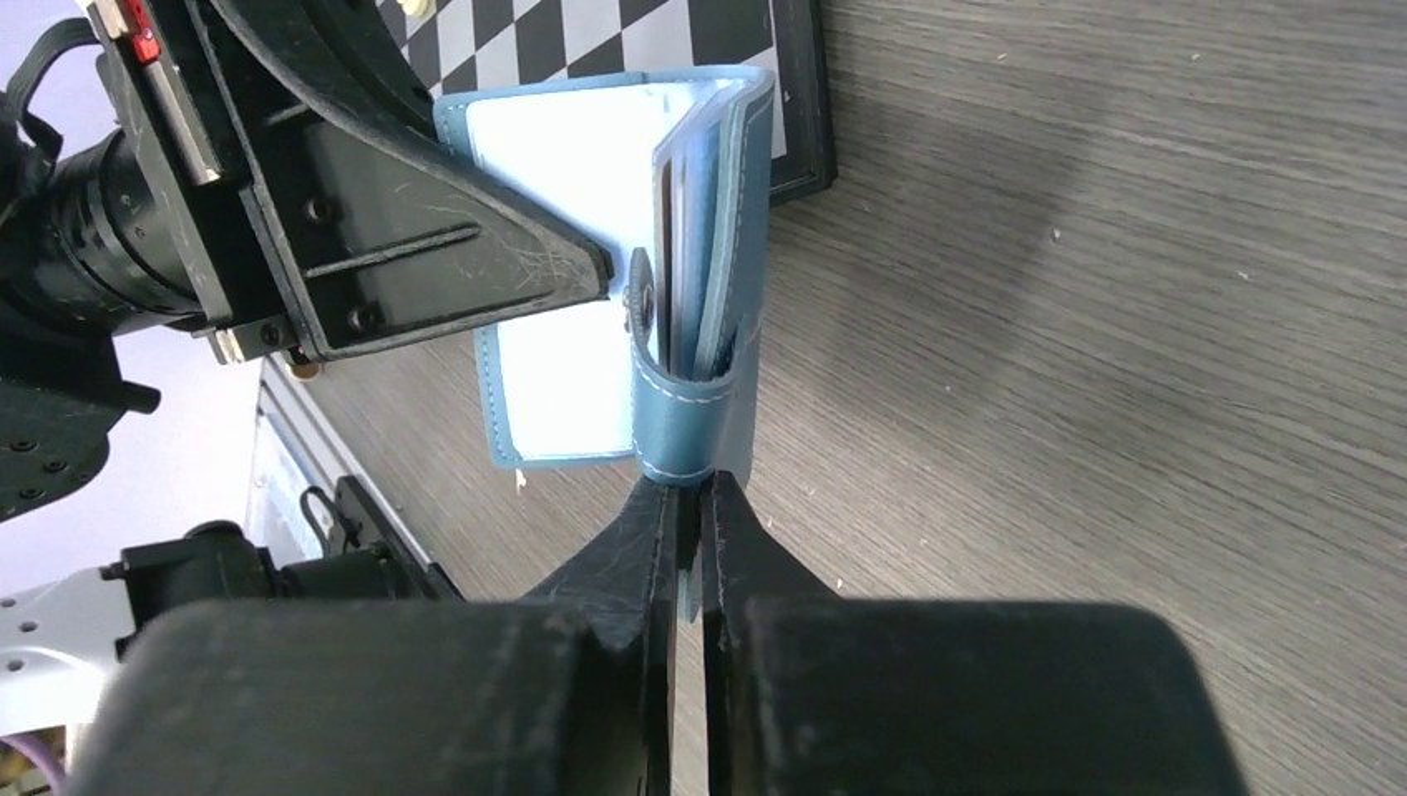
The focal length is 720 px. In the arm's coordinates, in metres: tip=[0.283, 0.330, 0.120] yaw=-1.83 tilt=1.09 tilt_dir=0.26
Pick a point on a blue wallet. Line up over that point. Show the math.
Blue wallet: at (598, 360)
Spot straight below the gripper: (925, 455)
Error right in the picture ≈ -0.050 m
Error up in the picture ≈ 0.027 m
Picture right, in the arm's axes = (cos(yaw), sin(yaw)) = (cos(-1.83), sin(-1.83)) = (-0.256, -0.967)
Picture up, in the arm's axes = (-sin(yaw), cos(yaw)) = (0.967, -0.256)
Move = error right × picture right + error up × picture up = -0.050 × (-0.256, -0.967) + 0.027 × (0.967, -0.256) = (0.039, 0.041) m
Target = tip + move = (0.283, 0.330) + (0.039, 0.041) = (0.322, 0.371) m
Distance to move = √(0.039² + 0.041²) = 0.057 m
Lined up already (within 0.02 m)? 0.057 ≥ 0.02, so no
